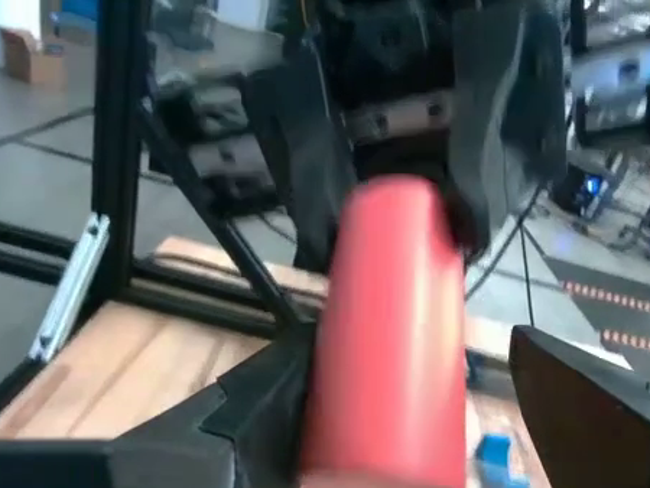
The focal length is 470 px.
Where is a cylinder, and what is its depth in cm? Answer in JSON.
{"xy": [383, 441], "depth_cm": 6.9}
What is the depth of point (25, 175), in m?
2.777
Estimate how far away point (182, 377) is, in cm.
47.6
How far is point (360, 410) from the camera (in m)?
0.072
